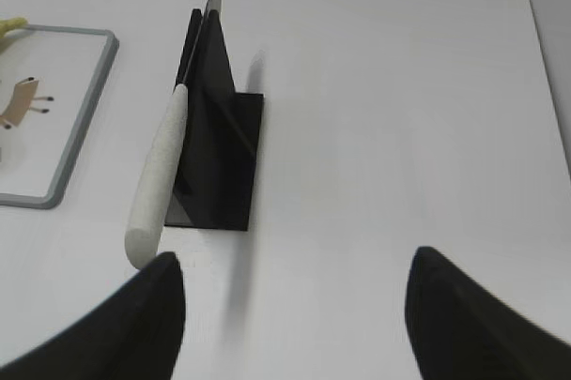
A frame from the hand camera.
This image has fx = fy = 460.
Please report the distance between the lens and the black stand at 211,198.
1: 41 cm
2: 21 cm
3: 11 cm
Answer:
1
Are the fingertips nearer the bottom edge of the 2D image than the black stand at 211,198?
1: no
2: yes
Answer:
2
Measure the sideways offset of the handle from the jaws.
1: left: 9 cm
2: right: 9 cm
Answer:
1
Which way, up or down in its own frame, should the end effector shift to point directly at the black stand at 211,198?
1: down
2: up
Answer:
1
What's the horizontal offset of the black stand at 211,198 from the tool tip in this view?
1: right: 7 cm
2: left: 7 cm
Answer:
2
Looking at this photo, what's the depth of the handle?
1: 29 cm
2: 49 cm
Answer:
1
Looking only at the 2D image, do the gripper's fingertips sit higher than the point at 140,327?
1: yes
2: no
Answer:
1
